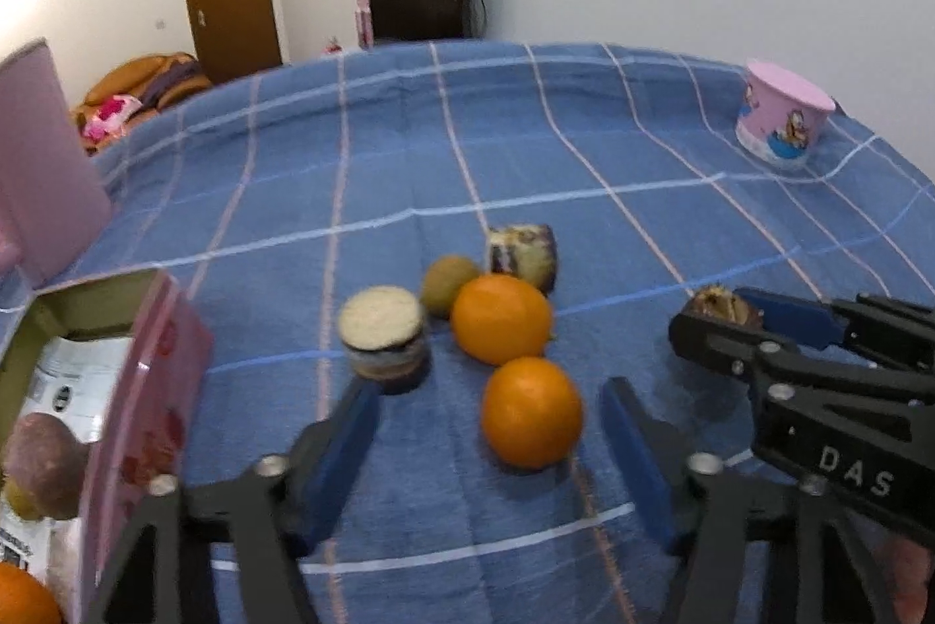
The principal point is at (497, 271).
Prompt: Express the location of the pink cartoon-printed cup relative to the camera as a 3D vector in centimetres, with the axes being x right, y down, z forward.
Response: (27.1, -15.6, 27.2)

